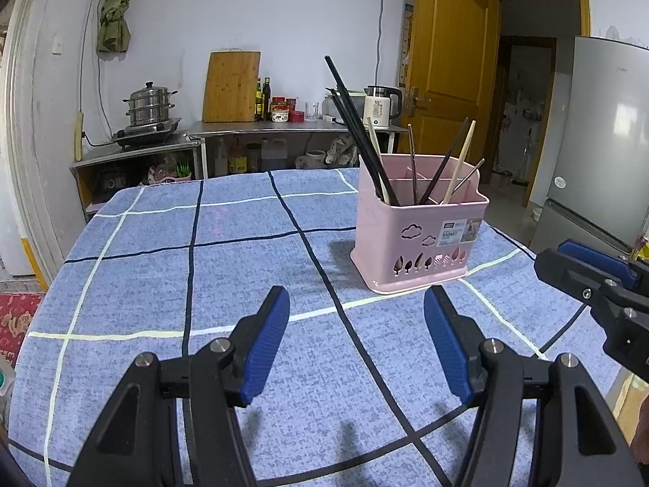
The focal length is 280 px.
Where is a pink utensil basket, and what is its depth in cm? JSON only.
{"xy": [407, 247], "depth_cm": 29.7}
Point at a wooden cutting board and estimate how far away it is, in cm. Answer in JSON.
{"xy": [230, 87], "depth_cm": 136.0}
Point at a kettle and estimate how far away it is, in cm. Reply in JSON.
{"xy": [377, 102], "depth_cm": 137.1}
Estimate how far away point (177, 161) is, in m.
1.108
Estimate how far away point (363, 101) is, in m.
1.511
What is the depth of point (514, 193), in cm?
316.2
